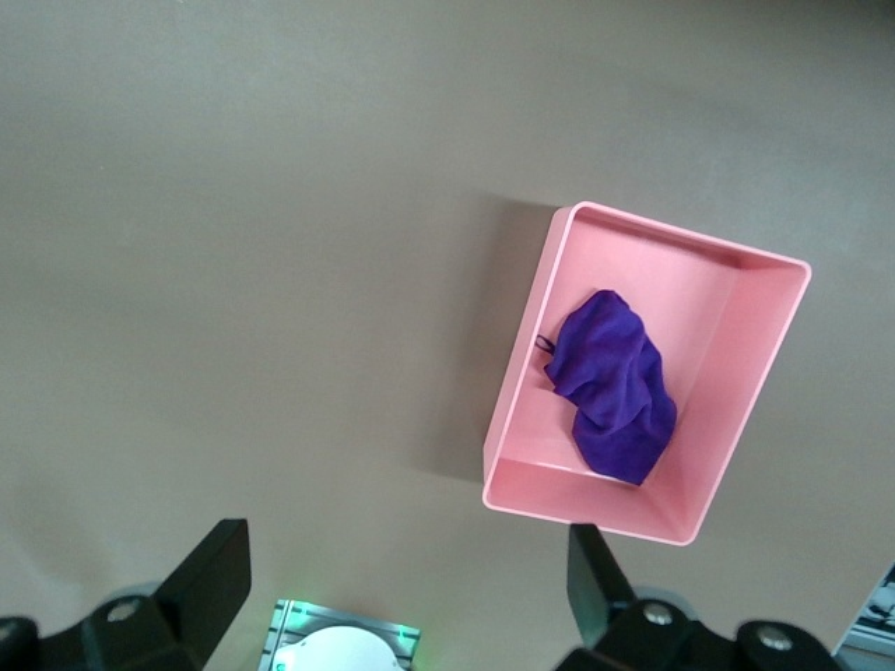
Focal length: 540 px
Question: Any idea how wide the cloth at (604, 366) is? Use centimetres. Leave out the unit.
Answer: 10.4

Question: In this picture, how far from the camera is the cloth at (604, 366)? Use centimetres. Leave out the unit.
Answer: 59.1

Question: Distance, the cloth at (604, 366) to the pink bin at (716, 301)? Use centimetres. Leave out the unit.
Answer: 15.6

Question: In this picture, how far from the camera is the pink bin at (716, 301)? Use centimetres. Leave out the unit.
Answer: 61.4

